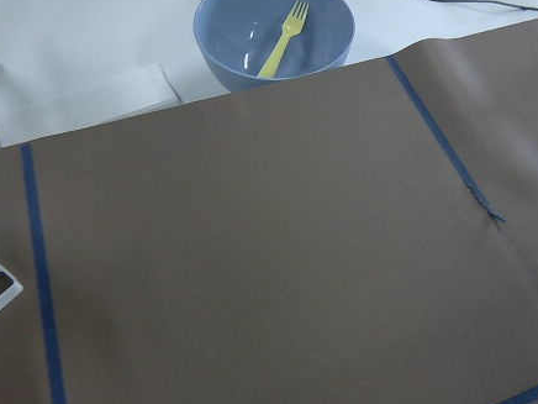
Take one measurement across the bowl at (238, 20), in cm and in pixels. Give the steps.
True span ≈ 19.3 cm
Opposite edges: (198, 43), (348, 8)
Span in the image = √((348 − 198)² + (43 − 8)²) = 154 px
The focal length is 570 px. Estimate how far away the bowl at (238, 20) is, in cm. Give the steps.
Depth = focal length × true span ÷ span in the image = 570 × 19.3 ÷ 154 = 71.4 cm
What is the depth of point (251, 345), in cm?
47.0
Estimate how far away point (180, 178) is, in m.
0.554
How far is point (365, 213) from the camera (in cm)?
55.2
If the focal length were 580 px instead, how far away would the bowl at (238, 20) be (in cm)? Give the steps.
Depth = focal length × true span ÷ span in the image = 580 × 19.3 ÷ 154 = 72.7 cm
